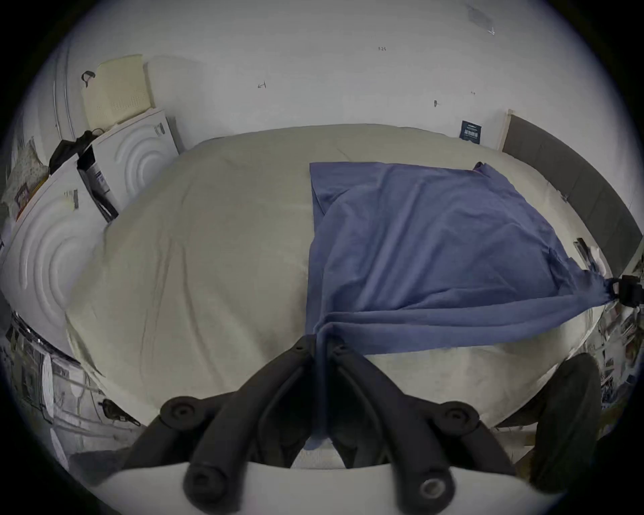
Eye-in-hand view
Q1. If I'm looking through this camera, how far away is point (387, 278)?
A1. about 189 millimeters

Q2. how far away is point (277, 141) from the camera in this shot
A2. about 607 millimeters

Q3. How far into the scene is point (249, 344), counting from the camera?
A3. about 170 millimeters

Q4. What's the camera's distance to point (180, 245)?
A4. about 270 millimeters

